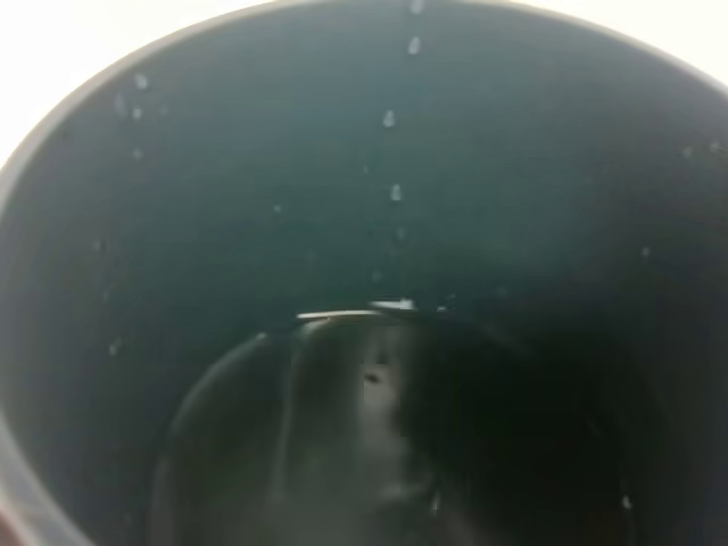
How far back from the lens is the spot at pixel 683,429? 4.0 in
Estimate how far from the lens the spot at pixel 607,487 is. 6.1 in
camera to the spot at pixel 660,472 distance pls 4.3 in
